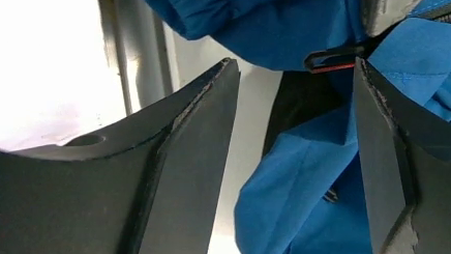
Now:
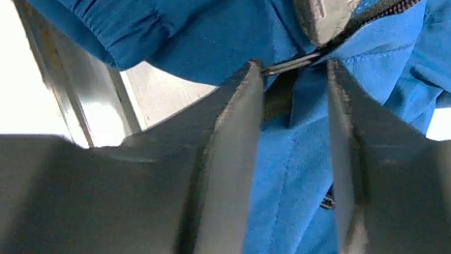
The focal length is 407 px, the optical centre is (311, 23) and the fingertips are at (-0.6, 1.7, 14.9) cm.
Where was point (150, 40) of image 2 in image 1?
[218, 20]
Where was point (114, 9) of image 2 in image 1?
out of view
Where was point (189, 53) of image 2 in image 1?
[250, 38]
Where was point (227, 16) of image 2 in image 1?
[289, 12]
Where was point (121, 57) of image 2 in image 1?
[193, 29]
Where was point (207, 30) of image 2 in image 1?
[269, 21]
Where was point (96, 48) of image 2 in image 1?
[166, 12]
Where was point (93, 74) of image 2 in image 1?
[142, 33]
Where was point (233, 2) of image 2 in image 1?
[296, 1]
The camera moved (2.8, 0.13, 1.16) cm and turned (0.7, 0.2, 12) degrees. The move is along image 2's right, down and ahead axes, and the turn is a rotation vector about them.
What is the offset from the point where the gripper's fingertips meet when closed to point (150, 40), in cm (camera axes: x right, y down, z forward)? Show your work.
Match in image 1: (218, 20)
Lens distortion: small
With the camera's turn undone = (218, 20) rotated by (-0.7, -0.2, -12) degrees = (218, 45)
Disparity in x = 218 − 150 = 68 px
Pixels from centre = 218 − 311 = -93 px
Depth = (focal length × move right − pixels from centre × move ahead) ÷ disparity = (407 × 2.8 − (-93) × 1.16) ÷ 68 = (1139.6 − (-107.88)) ÷ 68 = 1247.48 ÷ 68 = 18.3 cm
Right of the camera = (x − centre x) × depth ÷ focal length = (150 − 311) × 18.3 ÷ 407 = -7.2 cm
Down from the camera = (y − centre y) × depth ÷ focal length = (40 − 23) × 18.3 ÷ 407 = 0.8 cm
Offset = (right, down, depth) − fingertips = (-7.2, 0.8, 18.3) − (-0.6, 1.7, 14.9) = (-6.6, -0.9, 3.4) cm
If I closed now, would that point be between the fingertips? no
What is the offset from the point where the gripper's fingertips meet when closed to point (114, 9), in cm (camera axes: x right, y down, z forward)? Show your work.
Match in image 1: out of view, so can't triangulate
Estimated depth ≈ 18.6 cm
Right of the camera = (x − centre x) × depth ÷ focal length = (114 − 311) × 18.6 ÷ 407 = -9.0 cm
Down from the camera = (y − centre y) × depth ÷ focal length = (9 − 23) × 18.6 ÷ 407 = -0.6 cm
Offset = (right, down, depth) − fingertips = (-9.0, -0.6, 18.6) − (-0.6, 1.7, 14.9) = (-8.4, -2.3, 3.7) cm
If I closed now, would that point be between the fingertips? no
